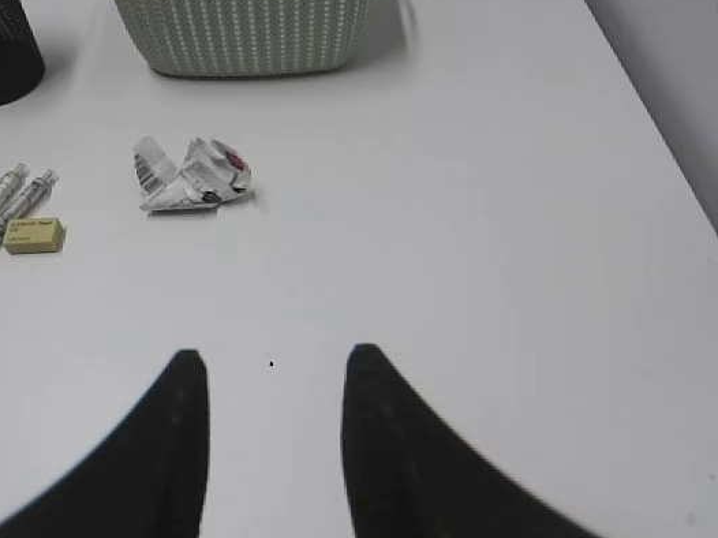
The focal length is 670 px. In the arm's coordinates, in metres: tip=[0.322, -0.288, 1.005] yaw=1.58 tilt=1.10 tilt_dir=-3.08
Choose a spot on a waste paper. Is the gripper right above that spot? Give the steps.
Waste paper: at (193, 178)
Going straight down, the gripper lands: below the image
Error right in the image ≈ -0.069 m
Error up in the image ≈ 0.260 m
Image right, in the arm's axes = (cos(yaw), sin(yaw)) = (cos(1.58), sin(1.58)) = (-0.009, 1.000)
Image up, in the arm's axes = (-sin(yaw), cos(yaw)) = (-1.000, -0.009)
Move = error right × image right + error up × image up = -0.069 × (-0.009, 1.000) + 0.260 × (-1.000, -0.009) = (-0.259, -0.071) m
Goal = tip + move = (0.322, -0.288) + (-0.259, -0.071) = (0.063, -0.359) m
Length of the move = √((-0.259)² + (-0.071)²) = 0.269 m
Lined up (within 0.02 m)? 0.269 ≥ 0.02, so no
